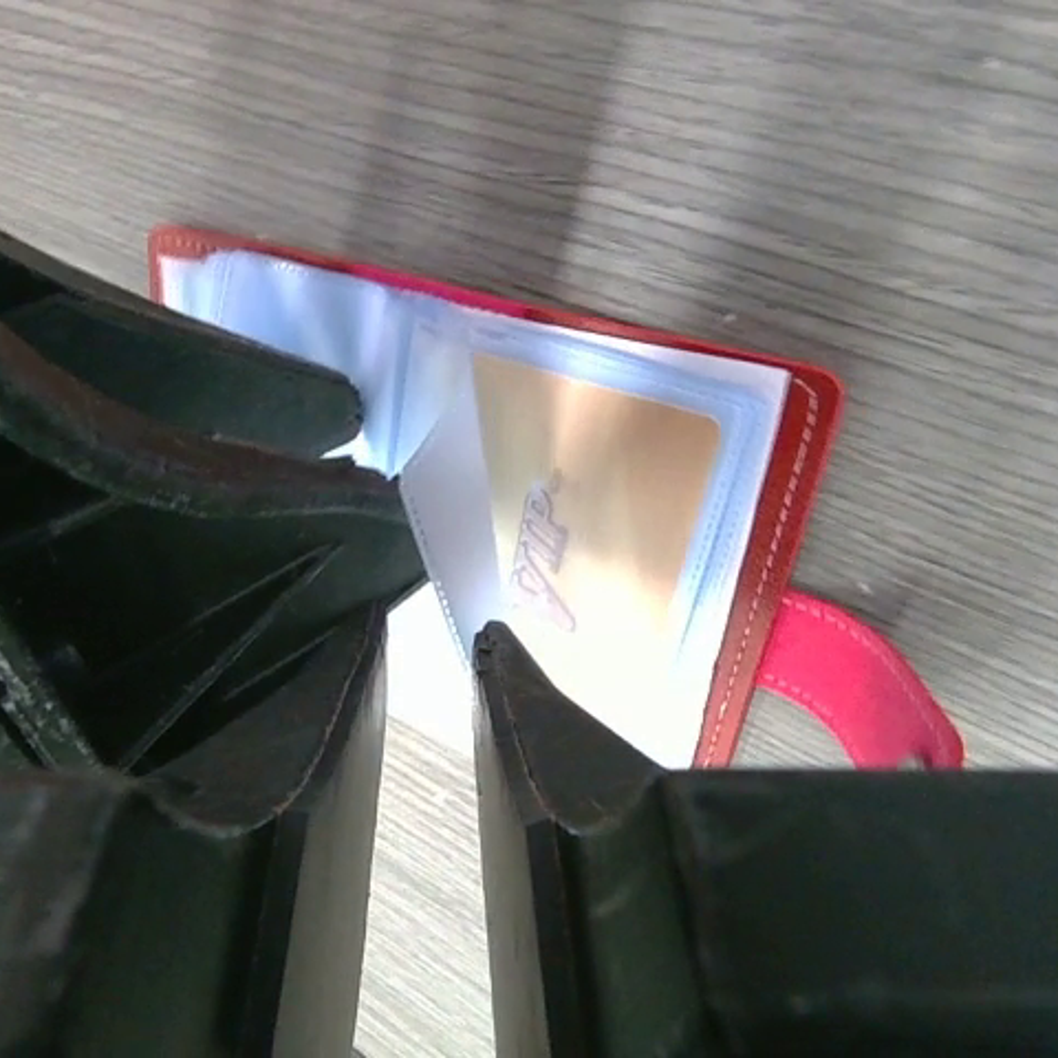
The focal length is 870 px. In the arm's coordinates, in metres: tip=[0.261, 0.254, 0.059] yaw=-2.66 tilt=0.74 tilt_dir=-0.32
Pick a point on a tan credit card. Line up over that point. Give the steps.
Tan credit card: pixel (598, 472)
Going straight down, the gripper lands at: (529, 558)
Gap right in the image ≈ 0.013 m
Gap up in the image ≈ 0.021 m
Image right, in the arm's axes = (cos(yaw), sin(yaw)) = (cos(-2.66), sin(-2.66)) = (-0.886, -0.463)
Image up, in the arm's axes = (-sin(yaw), cos(yaw)) = (0.463, -0.886)
Move = gap right · image right + gap up · image up = 0.013 · (-0.886, -0.463) + 0.021 · (0.463, -0.886) = (-0.002, -0.025) m
Target = tip + move = (0.261, 0.254) + (-0.002, -0.025) = (0.259, 0.229) m
Length of the move = √((-0.002)² + (-0.025)²) = 0.025 m
Lined up before moving (within 0.02 m)? 0.025 ≥ 0.02, so no
